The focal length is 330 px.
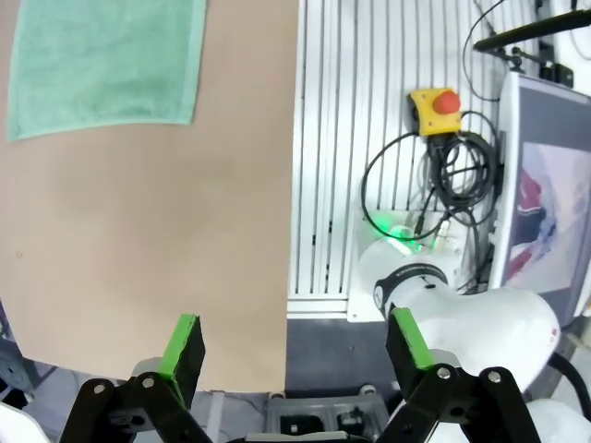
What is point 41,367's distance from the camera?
1288 millimetres

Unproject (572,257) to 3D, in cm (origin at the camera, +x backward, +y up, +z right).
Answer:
(-62.8, -7.3, 69.5)

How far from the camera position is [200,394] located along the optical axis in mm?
1672

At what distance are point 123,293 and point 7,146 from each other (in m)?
0.334

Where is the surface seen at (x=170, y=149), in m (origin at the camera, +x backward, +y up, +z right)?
(-0.435, 0.110, -0.170)

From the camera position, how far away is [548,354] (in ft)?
0.723

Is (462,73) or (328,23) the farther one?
(462,73)

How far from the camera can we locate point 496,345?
0.859 ft

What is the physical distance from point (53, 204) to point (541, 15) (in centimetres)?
106.5

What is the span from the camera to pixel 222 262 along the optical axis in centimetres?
49.0

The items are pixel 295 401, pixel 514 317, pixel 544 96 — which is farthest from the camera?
pixel 295 401

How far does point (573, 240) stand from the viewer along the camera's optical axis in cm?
61.2

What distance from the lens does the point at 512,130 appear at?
52.4cm

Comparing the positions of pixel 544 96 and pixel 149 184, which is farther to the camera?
pixel 544 96

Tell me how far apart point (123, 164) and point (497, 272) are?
720 millimetres

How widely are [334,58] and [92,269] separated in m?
0.547

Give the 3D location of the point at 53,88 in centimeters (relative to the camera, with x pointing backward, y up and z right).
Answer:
(-38.9, 21.7, -37.0)

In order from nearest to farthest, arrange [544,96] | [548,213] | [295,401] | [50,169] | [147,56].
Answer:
[147,56] → [50,169] → [544,96] → [548,213] → [295,401]

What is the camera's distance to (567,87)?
0.501 m

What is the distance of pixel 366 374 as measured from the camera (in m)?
1.729

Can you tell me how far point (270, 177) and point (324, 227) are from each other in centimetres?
20.8

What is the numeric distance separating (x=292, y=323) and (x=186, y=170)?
1.263 meters

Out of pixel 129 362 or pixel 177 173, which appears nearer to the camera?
pixel 177 173
